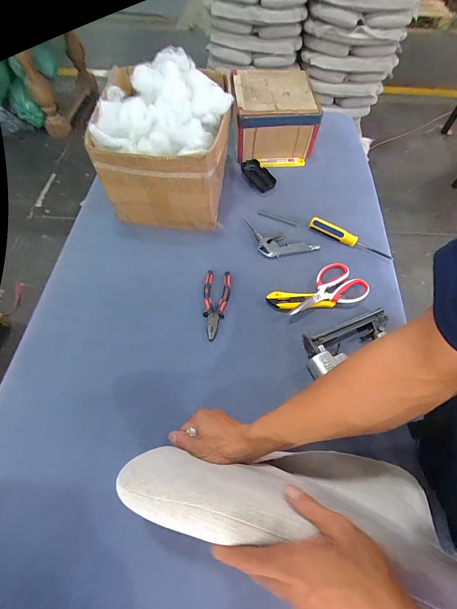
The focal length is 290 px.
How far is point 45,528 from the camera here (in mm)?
418

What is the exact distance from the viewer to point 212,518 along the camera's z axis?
265 millimetres

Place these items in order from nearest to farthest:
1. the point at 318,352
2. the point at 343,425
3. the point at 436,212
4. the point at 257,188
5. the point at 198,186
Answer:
the point at 343,425 < the point at 318,352 < the point at 198,186 < the point at 257,188 < the point at 436,212

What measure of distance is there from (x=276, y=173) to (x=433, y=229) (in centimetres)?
138.4

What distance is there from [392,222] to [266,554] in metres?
1.88

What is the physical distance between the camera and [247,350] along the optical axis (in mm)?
565

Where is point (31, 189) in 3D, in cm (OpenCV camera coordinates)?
(-127.3, -74.4, 186.2)

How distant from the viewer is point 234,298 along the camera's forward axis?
0.60m

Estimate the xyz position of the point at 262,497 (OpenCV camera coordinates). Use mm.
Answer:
(34, 189, 283)

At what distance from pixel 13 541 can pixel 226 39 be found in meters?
1.83

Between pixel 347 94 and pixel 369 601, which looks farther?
pixel 347 94

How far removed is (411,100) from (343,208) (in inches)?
80.91

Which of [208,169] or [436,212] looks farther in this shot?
[436,212]

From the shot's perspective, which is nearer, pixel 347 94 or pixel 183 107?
pixel 183 107

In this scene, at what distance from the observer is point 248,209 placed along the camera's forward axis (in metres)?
0.72

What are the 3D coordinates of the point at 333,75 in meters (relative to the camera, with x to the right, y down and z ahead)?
(0.499, -1.088, 1.366)

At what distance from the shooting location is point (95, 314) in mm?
578

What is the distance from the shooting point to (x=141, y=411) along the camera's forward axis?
1.647ft

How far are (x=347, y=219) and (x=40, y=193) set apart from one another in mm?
1974

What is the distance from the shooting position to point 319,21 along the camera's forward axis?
1.23 meters

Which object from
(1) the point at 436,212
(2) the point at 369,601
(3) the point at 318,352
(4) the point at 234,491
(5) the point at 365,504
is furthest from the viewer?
(1) the point at 436,212

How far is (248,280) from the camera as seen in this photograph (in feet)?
2.06

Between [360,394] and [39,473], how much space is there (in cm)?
49.3
